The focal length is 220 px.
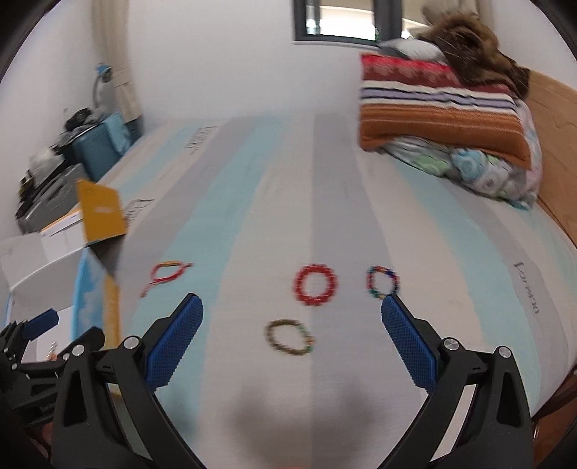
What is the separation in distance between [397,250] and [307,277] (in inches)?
7.40

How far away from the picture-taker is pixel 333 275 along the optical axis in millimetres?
356

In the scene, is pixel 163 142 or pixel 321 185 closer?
pixel 321 185

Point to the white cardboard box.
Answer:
(43, 260)

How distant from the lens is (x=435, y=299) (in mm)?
311

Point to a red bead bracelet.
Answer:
[316,284]

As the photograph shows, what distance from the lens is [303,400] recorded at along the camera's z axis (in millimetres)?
220

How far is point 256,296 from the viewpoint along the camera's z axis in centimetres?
33.4

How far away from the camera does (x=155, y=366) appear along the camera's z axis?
0.058 metres

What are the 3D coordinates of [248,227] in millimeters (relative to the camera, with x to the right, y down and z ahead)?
(-97, -17, 462)

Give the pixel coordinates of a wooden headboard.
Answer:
[555, 119]

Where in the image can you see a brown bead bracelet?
(289, 336)

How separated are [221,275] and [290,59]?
41.82 inches

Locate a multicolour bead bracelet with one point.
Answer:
(383, 283)

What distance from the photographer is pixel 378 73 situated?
0.636m

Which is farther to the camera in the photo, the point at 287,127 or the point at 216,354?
the point at 287,127

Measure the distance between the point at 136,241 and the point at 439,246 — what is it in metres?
0.688

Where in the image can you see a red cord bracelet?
[167, 273]

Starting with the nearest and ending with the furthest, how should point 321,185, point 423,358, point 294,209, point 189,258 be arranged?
point 423,358 < point 189,258 < point 294,209 < point 321,185

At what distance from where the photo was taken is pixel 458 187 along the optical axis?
0.595 m

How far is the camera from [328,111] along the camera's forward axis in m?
1.024

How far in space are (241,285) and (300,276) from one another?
3.88 inches

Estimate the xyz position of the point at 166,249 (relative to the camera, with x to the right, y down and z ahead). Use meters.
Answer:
(-0.272, 0.030, 0.412)
